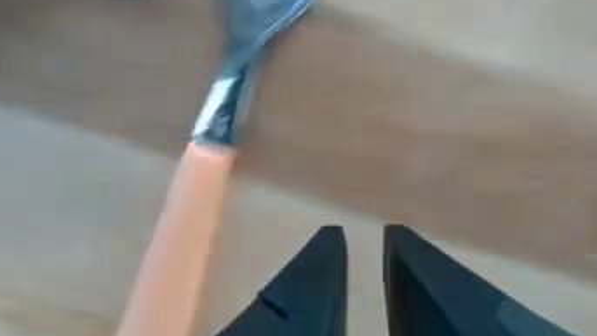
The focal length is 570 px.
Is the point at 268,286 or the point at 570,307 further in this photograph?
the point at 570,307

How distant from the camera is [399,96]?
0.439 ft

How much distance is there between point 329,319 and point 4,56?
0.105 meters

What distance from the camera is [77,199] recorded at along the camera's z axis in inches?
5.44

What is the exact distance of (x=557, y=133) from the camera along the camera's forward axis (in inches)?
5.36

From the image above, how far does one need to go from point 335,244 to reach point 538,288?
0.249 feet

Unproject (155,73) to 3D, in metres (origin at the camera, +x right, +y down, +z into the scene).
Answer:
(-0.033, -0.022, 0.132)

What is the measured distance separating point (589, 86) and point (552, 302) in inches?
2.19

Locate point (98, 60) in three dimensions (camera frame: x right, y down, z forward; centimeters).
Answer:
(-4.6, -2.5, 13.2)

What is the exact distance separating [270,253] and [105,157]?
0.046 metres

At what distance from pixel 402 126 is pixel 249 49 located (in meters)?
0.041

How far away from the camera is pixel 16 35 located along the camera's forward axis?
13.0 cm

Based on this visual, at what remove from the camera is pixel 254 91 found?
0.133 meters

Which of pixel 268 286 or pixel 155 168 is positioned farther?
pixel 155 168

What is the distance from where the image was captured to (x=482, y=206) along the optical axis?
139 millimetres

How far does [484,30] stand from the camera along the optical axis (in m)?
0.131

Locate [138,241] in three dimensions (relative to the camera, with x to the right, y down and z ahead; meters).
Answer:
(-0.039, 0.018, 0.140)

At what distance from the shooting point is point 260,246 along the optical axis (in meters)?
0.141

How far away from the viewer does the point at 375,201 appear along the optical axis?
0.139 m

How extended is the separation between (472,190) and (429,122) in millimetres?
20

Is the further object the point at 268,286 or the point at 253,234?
the point at 253,234
